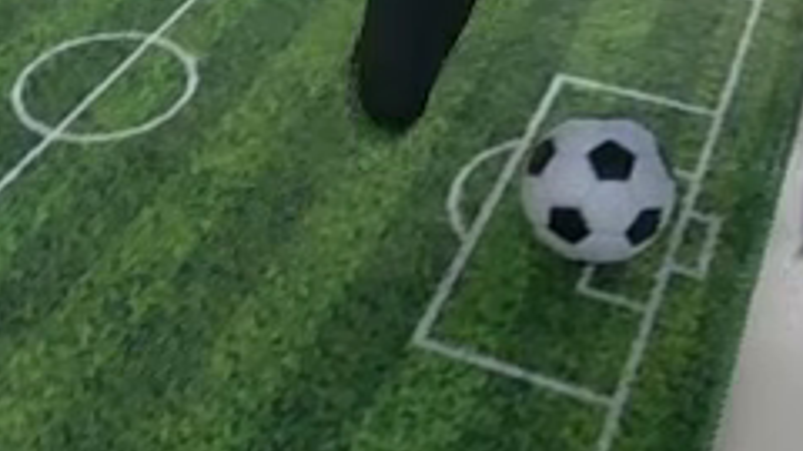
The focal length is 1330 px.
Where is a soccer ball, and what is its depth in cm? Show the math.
Location: (600, 188)
Opposite edges: (520, 192), (677, 192)
Span in the image = 677 - 520 = 157 px
Actual span ≈ 2.3 cm
Depth = focal length · actual span / span in the image = 1330 · 2.3 / 157 = 19.5 cm
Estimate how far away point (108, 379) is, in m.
0.181
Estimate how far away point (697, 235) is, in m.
0.208
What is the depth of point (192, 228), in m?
0.208
